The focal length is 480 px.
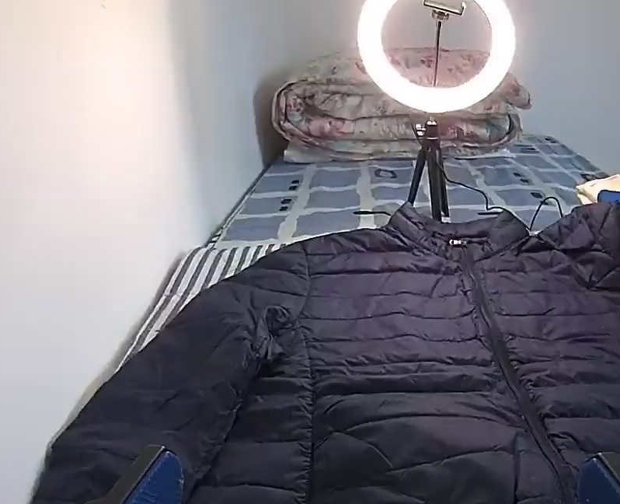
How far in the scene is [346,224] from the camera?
2.991 ft

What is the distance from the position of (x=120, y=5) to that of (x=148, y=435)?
21.28 inches

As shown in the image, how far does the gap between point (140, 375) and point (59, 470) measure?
0.129 meters

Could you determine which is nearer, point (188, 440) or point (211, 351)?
point (188, 440)

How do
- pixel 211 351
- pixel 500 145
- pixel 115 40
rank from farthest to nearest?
pixel 500 145 → pixel 115 40 → pixel 211 351

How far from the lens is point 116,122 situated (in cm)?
58.9

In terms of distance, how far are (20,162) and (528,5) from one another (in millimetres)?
1654

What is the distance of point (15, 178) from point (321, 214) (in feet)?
2.154

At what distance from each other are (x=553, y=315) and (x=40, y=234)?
1.917 feet

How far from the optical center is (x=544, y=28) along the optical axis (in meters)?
1.451

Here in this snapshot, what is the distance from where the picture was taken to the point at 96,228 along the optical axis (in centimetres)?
55.1

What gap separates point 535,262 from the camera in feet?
2.066

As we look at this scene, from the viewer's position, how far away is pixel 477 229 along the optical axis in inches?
28.50

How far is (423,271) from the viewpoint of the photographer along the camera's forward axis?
2.066 feet

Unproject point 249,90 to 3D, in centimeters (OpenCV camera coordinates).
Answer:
(-16.8, -42.9, 122.4)

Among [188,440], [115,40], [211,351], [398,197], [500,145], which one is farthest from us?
[500,145]

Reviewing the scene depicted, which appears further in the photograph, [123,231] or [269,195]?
[269,195]

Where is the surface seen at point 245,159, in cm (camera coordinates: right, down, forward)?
(-17.0, -24.5, 124.0)

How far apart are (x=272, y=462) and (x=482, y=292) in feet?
1.162

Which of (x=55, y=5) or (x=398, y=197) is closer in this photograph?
(x=55, y=5)

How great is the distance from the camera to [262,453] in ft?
1.173

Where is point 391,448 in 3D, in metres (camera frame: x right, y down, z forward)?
(0.058, 0.143, 0.327)

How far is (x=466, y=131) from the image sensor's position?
131.1 centimetres
